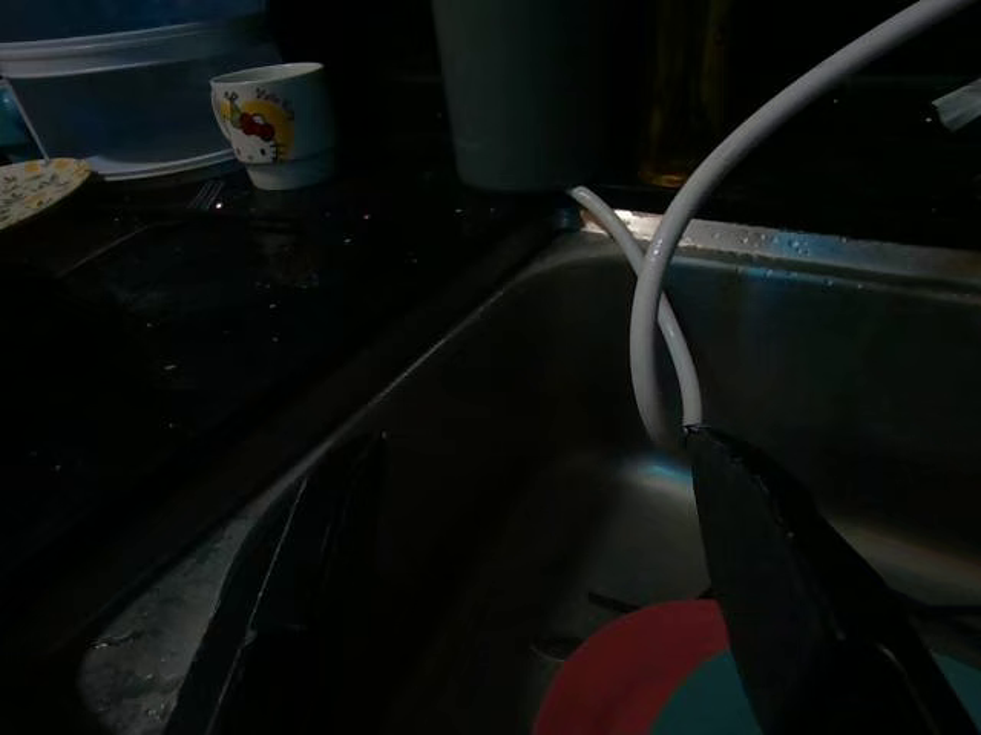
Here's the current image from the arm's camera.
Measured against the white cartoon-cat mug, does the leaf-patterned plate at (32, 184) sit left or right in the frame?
left

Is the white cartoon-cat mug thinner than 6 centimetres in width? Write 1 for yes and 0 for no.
0

